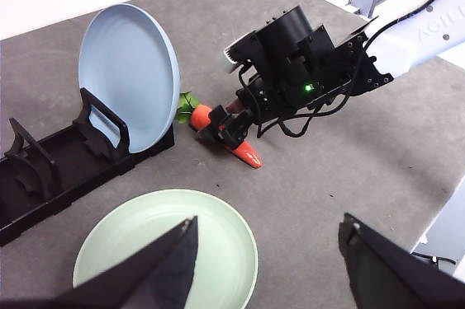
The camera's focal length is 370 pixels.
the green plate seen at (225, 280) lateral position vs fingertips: 54 millimeters to the left.
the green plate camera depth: 435 millimeters.
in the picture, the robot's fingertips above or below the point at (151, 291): Above.
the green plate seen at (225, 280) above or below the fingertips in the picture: Below.
